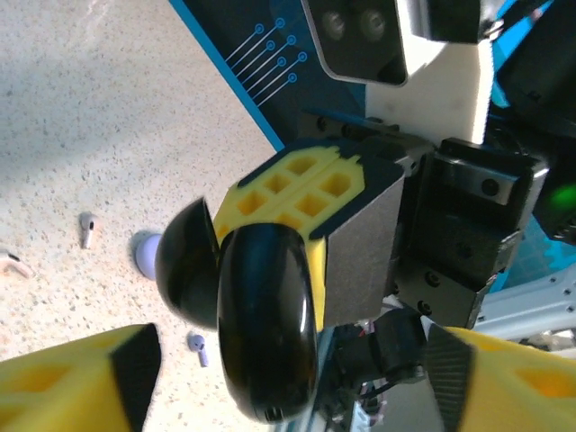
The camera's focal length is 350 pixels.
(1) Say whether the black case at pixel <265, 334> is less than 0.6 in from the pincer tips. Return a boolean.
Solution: false
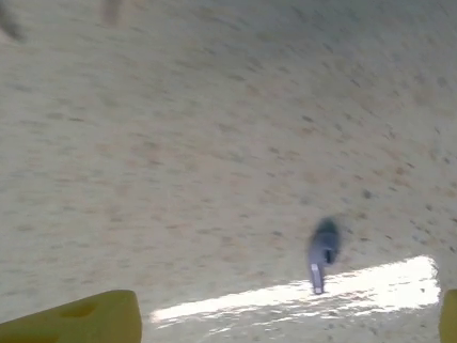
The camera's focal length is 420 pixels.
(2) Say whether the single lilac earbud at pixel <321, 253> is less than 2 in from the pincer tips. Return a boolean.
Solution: false
